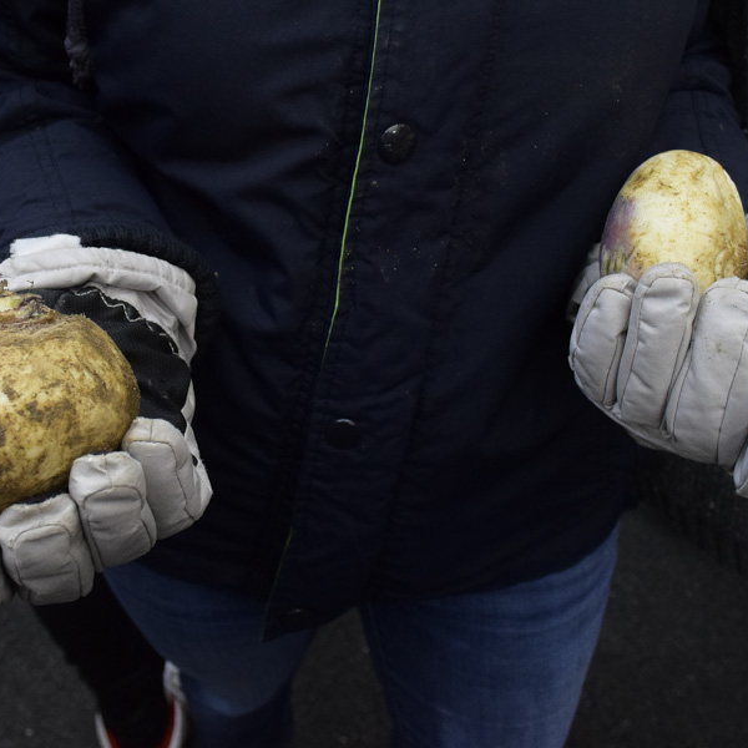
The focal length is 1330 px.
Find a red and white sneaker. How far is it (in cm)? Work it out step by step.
Pixel: (173, 719)
Opposite edges: (101, 746), (186, 701)
Size in pixels = √((186 − 101)² + (746 − 701)²) = 96 px
Actual size ≈ 8.6 cm
Distance = focal length × actual size / size in pixels = 1330 × 8.6 / 96 = 119.1 cm
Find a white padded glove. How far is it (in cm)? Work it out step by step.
Pixel: (97, 481)
Opposite edges: (29, 600), (109, 249)
Size in pixels = √((109 − 29)² + (600 − 249)²) = 360 px
Actual size ≈ 16.6 cm
Distance = focal length × actual size / size in pixels = 1330 × 16.6 / 360 = 61.3 cm
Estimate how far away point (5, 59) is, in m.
0.71
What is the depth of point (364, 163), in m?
0.64
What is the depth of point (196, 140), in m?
0.67
